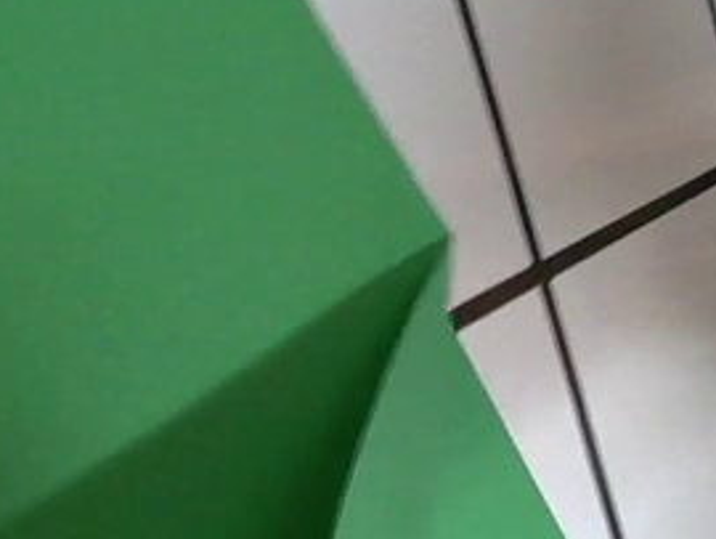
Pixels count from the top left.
Q: What's the depth of point [592, 51] in this frame in millimeters? Roughly is fine.
A: 214
Q: What's the depth of point [330, 91] in this frame in millimeters? Roughly is fine.
A: 157
Q: What's the depth of point [460, 290] in this frame in millimeters? Roughly is fine.
A: 173
Q: What's the depth of point [661, 375] in this frame in millimeters? Roughly is fine.
A: 216
Q: What's the depth of point [653, 150] in this frame in millimeters? Roughly is fine.
A: 227
Q: What's the depth of point [369, 173] in this frame in millimeters? Roughly is fine.
A: 156
Q: At what distance from the camera does point [436, 402] appear in millimeters? Roughly is fine.
A: 162
Q: distance point [369, 173] and point [661, 375]
Use millimeters. Roughly is fine.
A: 92
